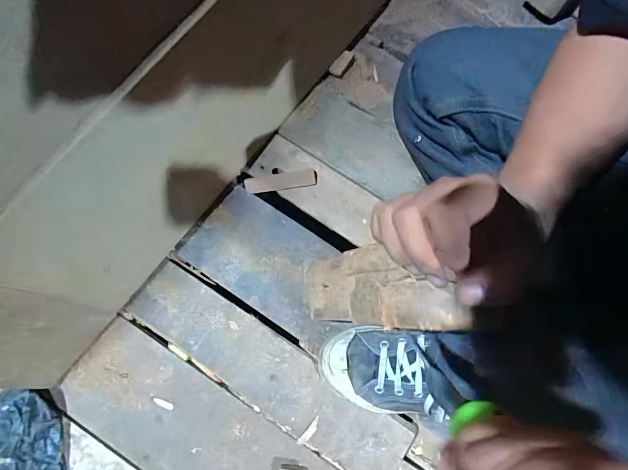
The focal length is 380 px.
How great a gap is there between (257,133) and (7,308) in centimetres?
33.1

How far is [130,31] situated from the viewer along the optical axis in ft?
1.983

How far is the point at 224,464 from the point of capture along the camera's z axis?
1.514 ft

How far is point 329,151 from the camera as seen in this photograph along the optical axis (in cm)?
53.5

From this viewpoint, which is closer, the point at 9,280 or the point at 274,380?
the point at 9,280

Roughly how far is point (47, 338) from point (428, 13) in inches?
26.89

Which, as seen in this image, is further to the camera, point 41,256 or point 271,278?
point 271,278

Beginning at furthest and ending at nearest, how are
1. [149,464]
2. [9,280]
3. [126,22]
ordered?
[126,22] → [149,464] → [9,280]

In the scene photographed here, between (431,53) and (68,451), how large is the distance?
0.624 metres

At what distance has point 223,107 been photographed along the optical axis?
0.446 meters

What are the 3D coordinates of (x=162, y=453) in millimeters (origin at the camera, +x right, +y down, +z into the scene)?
(-184, 265, 461)

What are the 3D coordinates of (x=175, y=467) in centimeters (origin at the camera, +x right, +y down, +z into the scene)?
(-16.7, 28.0, 45.8)

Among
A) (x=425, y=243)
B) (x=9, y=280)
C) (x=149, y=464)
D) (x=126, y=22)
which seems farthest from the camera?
(x=126, y=22)

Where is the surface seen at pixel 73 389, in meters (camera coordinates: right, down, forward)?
(-0.298, 0.192, 0.472)

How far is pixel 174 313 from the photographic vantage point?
0.498 metres

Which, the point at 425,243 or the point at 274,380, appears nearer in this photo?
the point at 425,243

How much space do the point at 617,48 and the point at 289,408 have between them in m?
0.485

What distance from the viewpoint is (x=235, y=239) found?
523mm

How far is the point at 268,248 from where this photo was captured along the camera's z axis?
0.521 metres

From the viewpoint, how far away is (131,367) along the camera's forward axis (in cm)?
48.1

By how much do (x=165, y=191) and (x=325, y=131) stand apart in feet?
0.768

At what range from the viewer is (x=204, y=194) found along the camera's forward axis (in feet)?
1.632

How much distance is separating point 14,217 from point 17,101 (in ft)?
0.327
